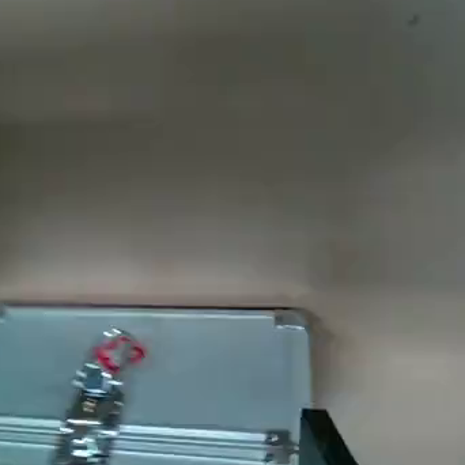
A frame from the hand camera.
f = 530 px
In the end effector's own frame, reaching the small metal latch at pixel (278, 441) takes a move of 6.0cm to the right, 6.9cm down and 11.7cm forward.
